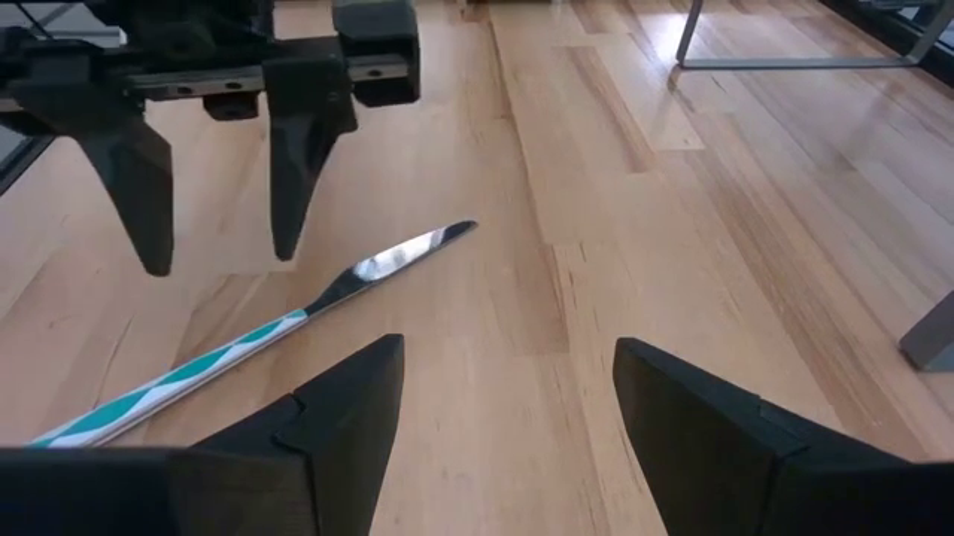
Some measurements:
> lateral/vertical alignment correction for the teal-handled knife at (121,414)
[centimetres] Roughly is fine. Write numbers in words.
Sixteen centimetres to the left, then seven centimetres down.
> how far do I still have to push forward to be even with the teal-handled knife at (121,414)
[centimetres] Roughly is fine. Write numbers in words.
Seven centimetres.
